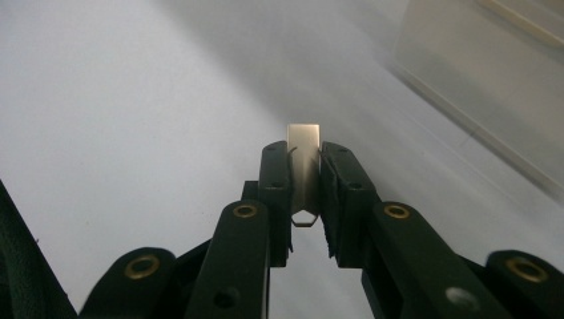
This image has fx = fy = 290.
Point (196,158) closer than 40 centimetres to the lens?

yes

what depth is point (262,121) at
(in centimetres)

about 17.1 centimetres

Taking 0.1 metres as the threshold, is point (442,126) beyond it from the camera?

yes

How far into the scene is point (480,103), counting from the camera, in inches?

about 6.3 inches

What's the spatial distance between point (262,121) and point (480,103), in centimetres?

about 12.3 centimetres

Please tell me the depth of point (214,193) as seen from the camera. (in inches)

about 6.4 inches

